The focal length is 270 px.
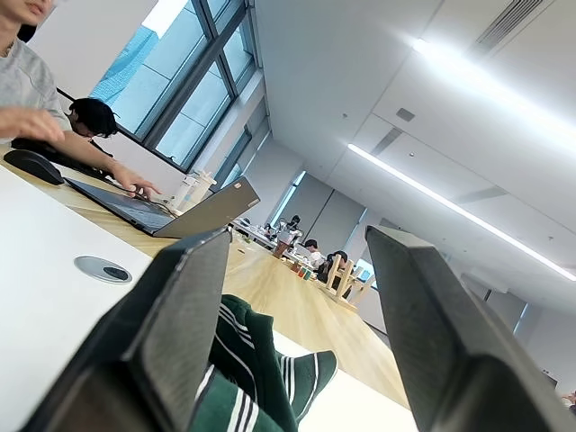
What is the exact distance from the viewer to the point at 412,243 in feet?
0.25

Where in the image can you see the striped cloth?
[262, 373]

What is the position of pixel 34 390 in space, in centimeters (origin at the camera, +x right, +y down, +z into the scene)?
(-14.7, 9.3, 15.4)

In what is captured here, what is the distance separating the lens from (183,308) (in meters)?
0.07

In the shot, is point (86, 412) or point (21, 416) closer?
point (86, 412)

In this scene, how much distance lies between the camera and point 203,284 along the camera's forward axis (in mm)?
81

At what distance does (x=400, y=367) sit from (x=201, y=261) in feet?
0.21

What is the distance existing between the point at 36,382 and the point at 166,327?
0.17m

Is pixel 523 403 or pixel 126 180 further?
pixel 126 180

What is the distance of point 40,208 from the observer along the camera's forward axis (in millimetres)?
362

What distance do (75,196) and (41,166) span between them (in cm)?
9.2

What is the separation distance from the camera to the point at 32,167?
56.6cm

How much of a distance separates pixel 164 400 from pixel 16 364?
174 millimetres

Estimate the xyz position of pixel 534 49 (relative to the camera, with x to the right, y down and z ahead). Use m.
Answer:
(1.557, -1.146, 1.700)

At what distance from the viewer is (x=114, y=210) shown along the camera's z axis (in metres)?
0.61

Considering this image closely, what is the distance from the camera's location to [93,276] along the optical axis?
0.28 m

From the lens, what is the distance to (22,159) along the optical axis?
0.56 m
